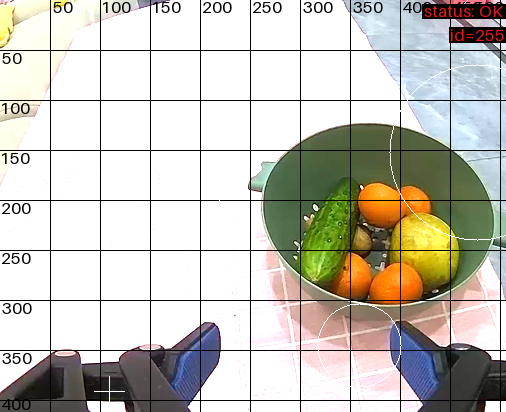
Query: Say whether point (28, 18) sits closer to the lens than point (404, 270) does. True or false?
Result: False.
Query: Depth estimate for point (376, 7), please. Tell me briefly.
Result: Approximately 65.7 inches.
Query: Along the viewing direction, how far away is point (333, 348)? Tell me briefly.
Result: It's about 12.1 inches away.
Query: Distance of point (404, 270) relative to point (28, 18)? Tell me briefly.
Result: It's about 59.2 inches.
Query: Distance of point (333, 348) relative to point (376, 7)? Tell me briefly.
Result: Somewhere around 71.7 inches.
